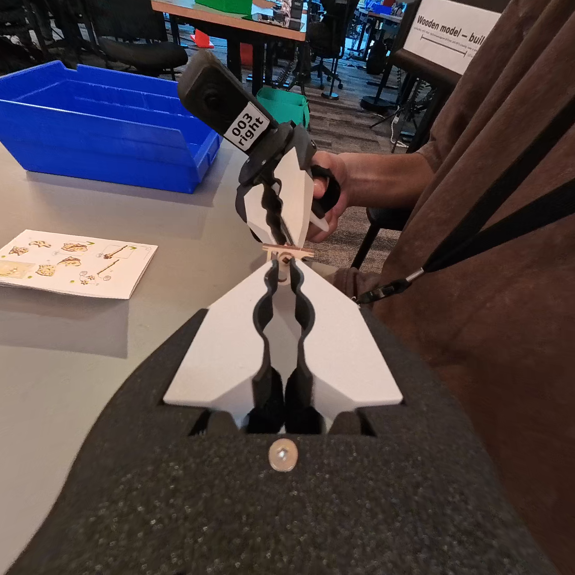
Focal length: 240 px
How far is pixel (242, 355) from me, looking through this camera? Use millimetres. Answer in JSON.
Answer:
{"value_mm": 76}
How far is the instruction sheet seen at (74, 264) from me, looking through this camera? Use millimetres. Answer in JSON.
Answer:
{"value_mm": 286}
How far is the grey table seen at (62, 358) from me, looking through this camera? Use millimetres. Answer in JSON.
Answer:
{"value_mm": 224}
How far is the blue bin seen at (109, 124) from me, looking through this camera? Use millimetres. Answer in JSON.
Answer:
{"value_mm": 320}
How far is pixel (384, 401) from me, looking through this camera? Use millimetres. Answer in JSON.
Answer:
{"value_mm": 64}
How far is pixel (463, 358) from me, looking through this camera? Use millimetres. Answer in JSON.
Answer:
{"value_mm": 199}
